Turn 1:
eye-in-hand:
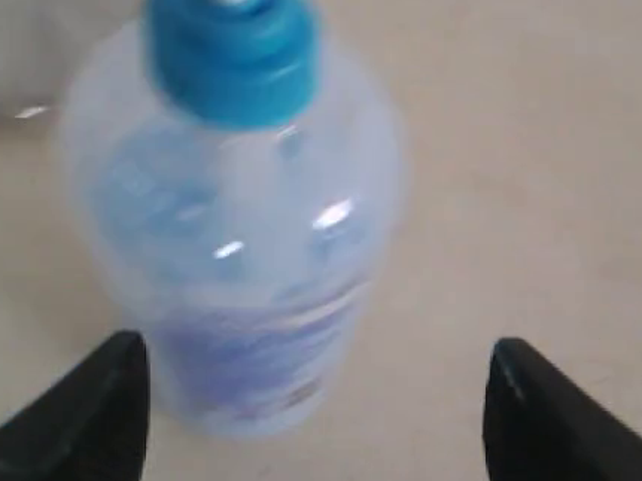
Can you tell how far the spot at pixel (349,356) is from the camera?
32.5 cm
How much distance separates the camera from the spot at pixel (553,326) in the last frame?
34.0 cm
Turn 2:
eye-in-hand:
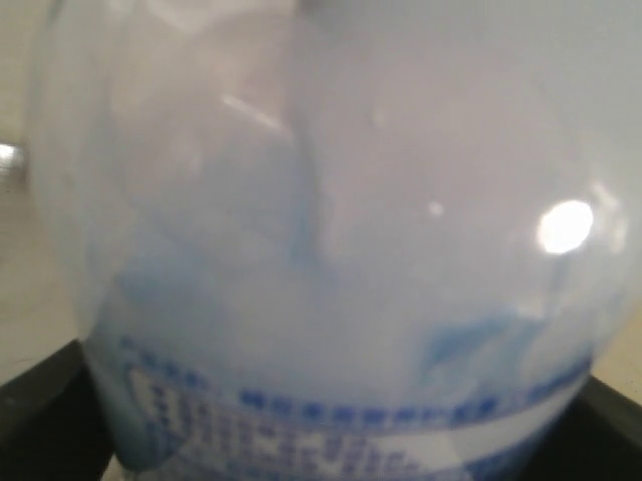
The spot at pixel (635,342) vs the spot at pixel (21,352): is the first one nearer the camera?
no
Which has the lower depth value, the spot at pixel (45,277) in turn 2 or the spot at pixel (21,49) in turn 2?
the spot at pixel (45,277) in turn 2
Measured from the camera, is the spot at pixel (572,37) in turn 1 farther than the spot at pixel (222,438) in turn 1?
yes
